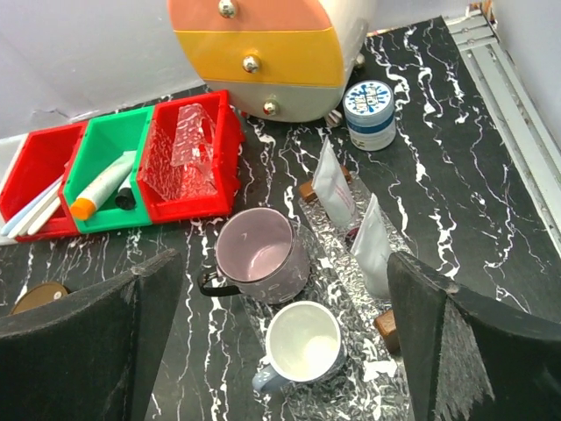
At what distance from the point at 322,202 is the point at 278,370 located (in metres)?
0.152

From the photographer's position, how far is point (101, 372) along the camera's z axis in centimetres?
9.0

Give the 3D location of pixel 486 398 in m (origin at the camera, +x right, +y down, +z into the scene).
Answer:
(0.039, 0.036, 0.070)

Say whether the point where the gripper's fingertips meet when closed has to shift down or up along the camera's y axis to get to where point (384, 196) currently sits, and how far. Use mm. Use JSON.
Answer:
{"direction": "up", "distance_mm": 37}

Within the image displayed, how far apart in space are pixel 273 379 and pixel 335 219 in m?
0.165

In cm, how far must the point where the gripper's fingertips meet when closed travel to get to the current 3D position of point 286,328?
21.8

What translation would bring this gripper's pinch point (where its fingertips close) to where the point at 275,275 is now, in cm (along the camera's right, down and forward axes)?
(-0.5, 4.6, 22.9)

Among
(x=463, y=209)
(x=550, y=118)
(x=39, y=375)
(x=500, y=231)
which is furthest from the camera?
(x=550, y=118)

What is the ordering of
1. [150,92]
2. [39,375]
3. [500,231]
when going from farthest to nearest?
[150,92]
[500,231]
[39,375]

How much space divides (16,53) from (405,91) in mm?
652

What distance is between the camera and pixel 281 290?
1.355ft

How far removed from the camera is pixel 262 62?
47.9 centimetres

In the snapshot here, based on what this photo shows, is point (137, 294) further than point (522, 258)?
No

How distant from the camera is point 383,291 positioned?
0.340 meters

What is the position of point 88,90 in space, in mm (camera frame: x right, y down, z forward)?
(-364, -227, 741)

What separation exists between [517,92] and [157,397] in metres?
0.619

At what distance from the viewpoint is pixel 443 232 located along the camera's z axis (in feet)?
1.423

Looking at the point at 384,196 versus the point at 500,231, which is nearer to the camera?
the point at 500,231

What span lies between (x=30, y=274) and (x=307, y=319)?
487 millimetres

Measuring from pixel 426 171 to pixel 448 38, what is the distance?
0.847 ft

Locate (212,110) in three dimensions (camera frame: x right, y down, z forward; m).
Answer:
(-0.100, -0.150, 0.575)

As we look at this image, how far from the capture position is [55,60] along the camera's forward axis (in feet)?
2.246

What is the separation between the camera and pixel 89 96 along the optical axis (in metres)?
0.750

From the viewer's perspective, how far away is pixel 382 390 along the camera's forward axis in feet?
1.221

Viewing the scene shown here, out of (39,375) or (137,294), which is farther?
(137,294)

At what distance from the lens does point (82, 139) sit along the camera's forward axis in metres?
0.600

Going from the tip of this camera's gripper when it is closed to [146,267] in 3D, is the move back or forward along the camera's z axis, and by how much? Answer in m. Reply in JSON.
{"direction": "back", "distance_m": 0.027}
